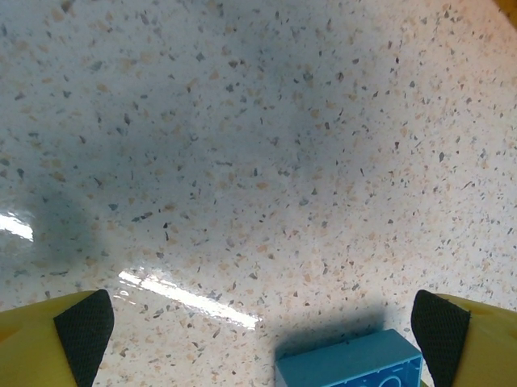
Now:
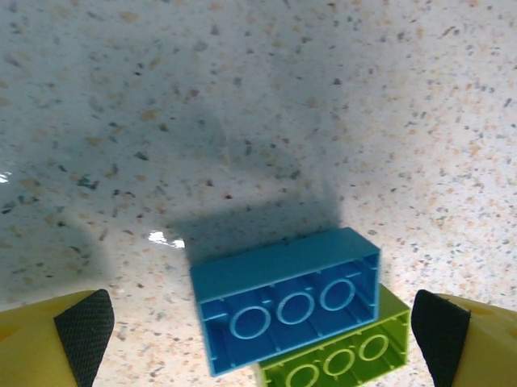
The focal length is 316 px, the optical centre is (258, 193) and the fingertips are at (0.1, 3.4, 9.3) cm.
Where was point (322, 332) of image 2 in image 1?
out of view
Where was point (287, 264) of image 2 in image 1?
[354, 364]
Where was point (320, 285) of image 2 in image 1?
[375, 380]
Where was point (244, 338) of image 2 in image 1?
out of view
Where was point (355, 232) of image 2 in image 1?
[397, 334]
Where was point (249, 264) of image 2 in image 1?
[324, 360]
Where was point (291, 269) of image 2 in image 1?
[359, 369]
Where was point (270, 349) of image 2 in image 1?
out of view
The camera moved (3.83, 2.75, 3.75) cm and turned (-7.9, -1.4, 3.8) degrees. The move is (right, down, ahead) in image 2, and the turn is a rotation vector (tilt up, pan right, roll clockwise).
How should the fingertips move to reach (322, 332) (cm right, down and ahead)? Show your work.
In image 1: out of view, so can't triangulate
Estimated depth ~ 11.1 cm
Right of the camera = (x - centre x) * depth / focal length = (322 - 258) * 11.1 / 316 = 2.2 cm
Down from the camera = (y - centre y) * depth / focal length = (332 - 193) * 11.1 / 316 = 4.9 cm
From the fingertips = (right, down, depth) - fingertips = (2.2, 4.9, 11.1) - (0.1, 3.4, 9.3) = (2.1, 1.5, 1.8) cm
If I closed now, would that point be between the fingertips? no
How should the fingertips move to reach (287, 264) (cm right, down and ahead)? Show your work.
In image 1: (354, 364)
Lens distortion: small
Without the rotation = (354, 364) rotated by (7.9, 1.4, -3.8) degrees = (366, 306)
Disparity in x = 366 - 287 = 79 px
Pixels from centre = 366 - 258 = 108 px
Depth = (focal length * move right - pixels from centre * move ahead) / disparity = (316 * 3.83 - 108 * 3.75) / 79 = (1210.28 - 405) / 79 = 805.28 / 79 = 10.2 cm
Right of the camera = (x - centre x) * depth / focal length = (287 - 258) * 10.2 / 316 = 0.9 cm
Down from the camera = (y - centre y) * depth / focal length = (264 - 193) * 10.2 / 316 = 2.3 cm
From the fingertips = (right, down, depth) - fingertips = (0.9, 2.3, 10.2) - (0.1, 3.4, 9.3) = (0.8, -1.1, 0.9) cm
If I closed now, would that point be between the fingertips? maybe
